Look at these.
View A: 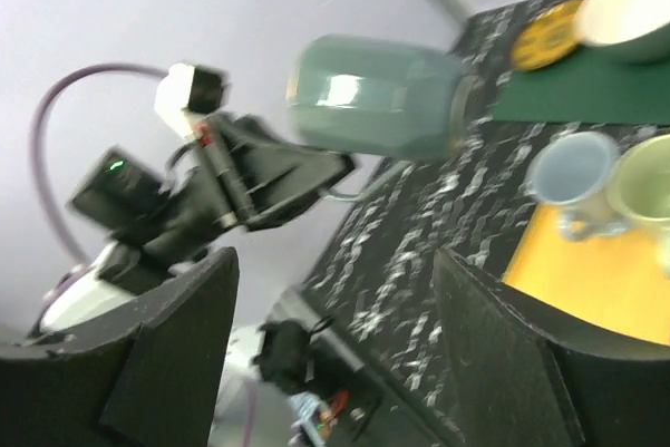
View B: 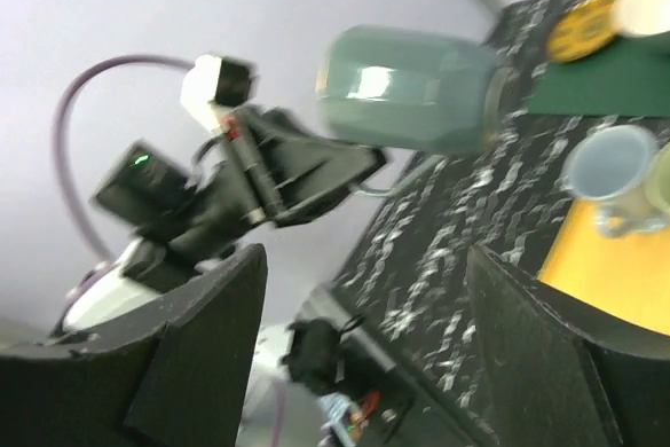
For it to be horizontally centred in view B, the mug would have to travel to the left.
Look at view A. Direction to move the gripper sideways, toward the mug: right.
